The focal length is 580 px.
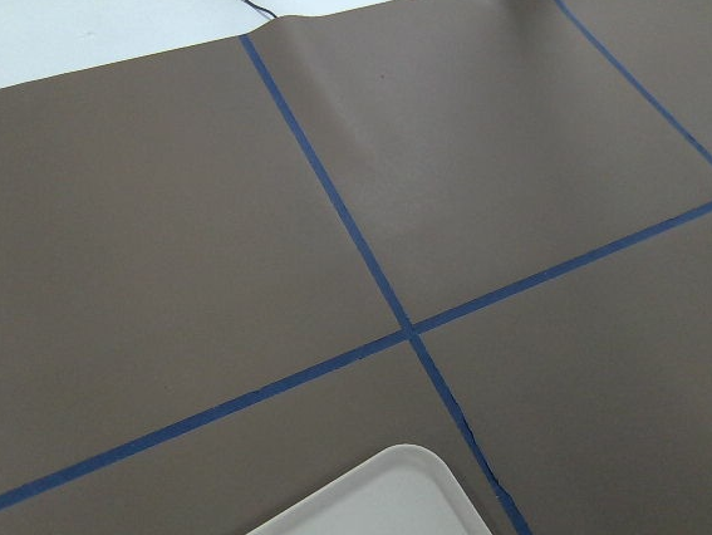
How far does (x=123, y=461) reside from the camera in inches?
16.22

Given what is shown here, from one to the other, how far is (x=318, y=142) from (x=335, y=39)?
0.159m

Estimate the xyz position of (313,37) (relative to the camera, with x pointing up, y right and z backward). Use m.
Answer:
(0.261, -0.048, -0.667)

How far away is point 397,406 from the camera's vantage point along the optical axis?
0.452 metres

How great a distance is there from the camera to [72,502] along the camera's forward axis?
0.395m

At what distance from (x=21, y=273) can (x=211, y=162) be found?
19.0 centimetres

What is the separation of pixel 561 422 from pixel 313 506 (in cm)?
20.4

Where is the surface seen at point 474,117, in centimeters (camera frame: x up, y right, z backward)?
(16.0, 12.6, -62.5)

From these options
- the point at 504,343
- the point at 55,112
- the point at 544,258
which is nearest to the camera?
the point at 504,343

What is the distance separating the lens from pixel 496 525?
1.355 feet

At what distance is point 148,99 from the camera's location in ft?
1.950

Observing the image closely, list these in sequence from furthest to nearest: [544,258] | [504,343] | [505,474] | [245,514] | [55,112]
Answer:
[55,112] > [544,258] > [504,343] > [505,474] > [245,514]

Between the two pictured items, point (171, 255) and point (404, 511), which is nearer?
point (404, 511)

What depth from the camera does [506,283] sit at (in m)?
0.520

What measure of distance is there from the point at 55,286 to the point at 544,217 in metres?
0.440

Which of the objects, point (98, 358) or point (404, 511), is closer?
point (404, 511)

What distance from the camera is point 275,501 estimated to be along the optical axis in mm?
408

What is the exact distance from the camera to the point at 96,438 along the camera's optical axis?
16.47 inches

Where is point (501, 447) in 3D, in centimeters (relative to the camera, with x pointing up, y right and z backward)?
(-13.7, 11.1, -44.3)

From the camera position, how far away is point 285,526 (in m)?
0.397

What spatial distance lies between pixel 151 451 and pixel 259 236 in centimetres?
20.0

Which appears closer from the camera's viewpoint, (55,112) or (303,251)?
(303,251)

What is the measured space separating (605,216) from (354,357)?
0.292 metres
